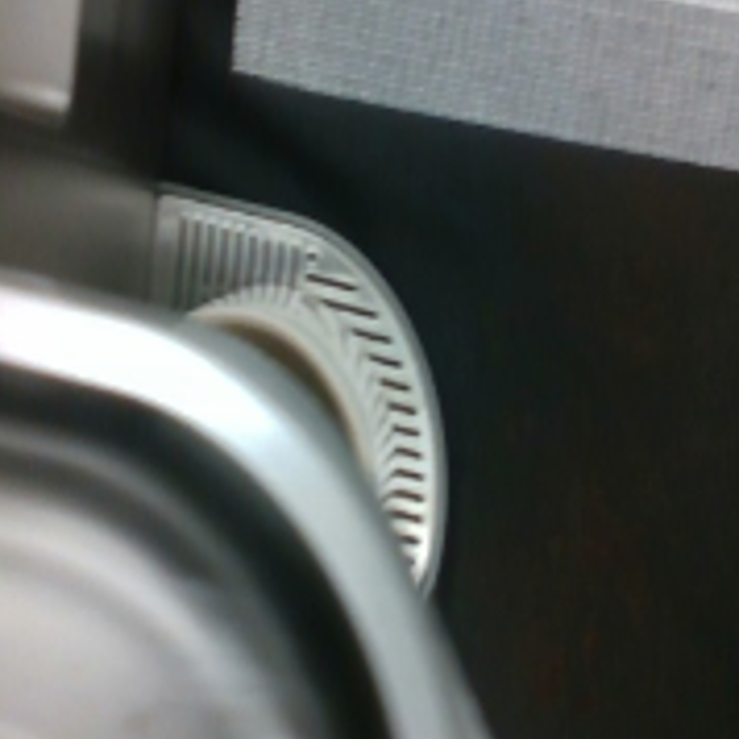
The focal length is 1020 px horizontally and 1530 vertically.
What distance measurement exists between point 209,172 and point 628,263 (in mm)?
176

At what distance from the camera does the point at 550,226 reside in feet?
1.398

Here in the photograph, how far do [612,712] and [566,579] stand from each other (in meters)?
0.043

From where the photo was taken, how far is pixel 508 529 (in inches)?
17.05

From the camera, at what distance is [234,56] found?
425 millimetres

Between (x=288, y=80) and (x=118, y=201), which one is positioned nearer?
(x=118, y=201)

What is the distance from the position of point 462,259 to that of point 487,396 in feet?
0.131

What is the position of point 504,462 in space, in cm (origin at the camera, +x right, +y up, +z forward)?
(5.7, -2.7, 43.1)

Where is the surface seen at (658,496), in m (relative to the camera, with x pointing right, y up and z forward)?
(0.122, -0.036, 0.431)

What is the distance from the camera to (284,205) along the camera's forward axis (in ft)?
1.401

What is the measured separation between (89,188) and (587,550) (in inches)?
9.02

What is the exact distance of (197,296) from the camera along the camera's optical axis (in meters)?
0.412

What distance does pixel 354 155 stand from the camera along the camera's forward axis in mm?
427

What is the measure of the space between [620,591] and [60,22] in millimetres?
272

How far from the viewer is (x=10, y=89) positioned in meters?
0.295

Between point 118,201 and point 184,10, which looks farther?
point 184,10

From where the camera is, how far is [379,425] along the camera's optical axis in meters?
0.402

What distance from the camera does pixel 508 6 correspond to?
1.389ft

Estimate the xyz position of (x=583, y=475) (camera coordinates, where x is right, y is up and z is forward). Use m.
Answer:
(0.091, -0.030, 0.431)

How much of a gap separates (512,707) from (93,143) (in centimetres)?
23.7

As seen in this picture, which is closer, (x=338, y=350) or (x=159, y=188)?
(x=338, y=350)
